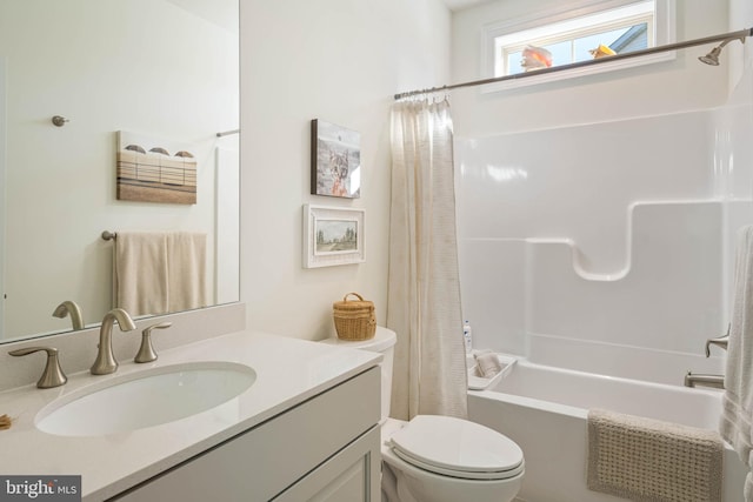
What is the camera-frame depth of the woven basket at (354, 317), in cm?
161.8
